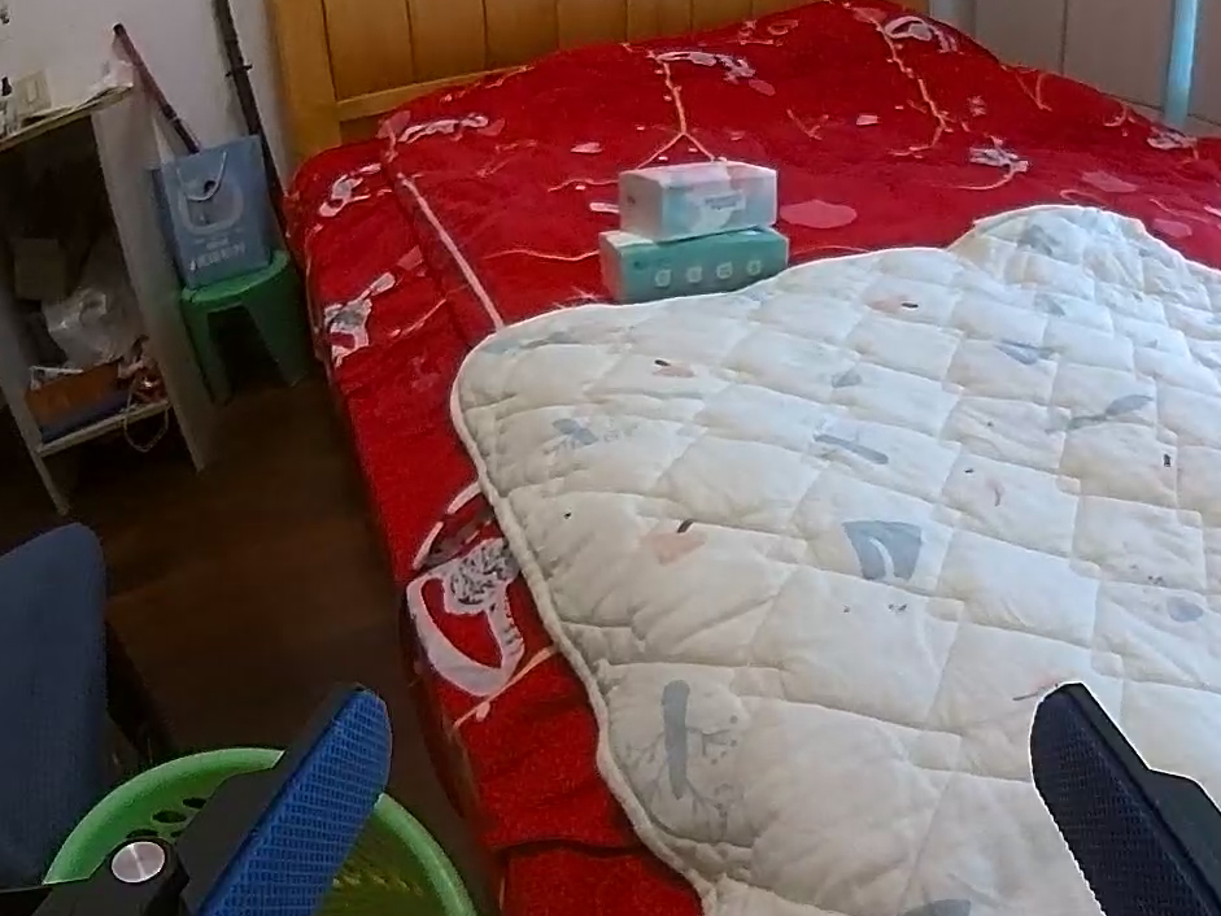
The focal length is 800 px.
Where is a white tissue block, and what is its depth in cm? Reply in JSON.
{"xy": [694, 199], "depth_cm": 66.3}
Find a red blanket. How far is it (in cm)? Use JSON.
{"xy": [449, 227], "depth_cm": 86.5}
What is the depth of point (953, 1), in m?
2.179
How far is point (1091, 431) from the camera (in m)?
0.486
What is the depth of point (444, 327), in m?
0.751
